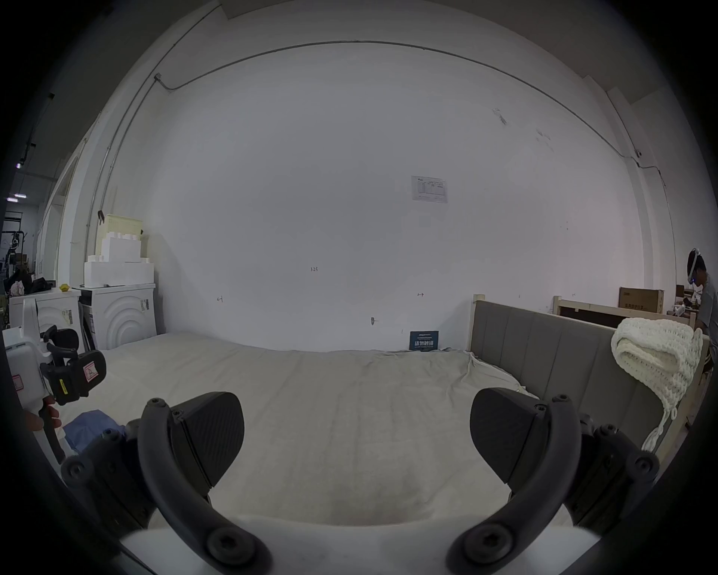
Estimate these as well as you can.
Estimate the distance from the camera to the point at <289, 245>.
about 117.5 centimetres
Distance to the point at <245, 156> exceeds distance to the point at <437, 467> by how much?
about 79.4 centimetres
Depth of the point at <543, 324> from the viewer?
about 54.9 centimetres
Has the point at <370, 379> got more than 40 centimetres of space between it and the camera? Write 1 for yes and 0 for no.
1
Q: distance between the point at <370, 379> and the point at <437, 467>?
about 48.5 centimetres
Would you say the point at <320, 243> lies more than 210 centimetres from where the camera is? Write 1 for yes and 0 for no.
0
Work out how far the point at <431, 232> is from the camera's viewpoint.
about 117.4 centimetres
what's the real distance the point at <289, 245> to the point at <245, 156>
about 75.3 centimetres
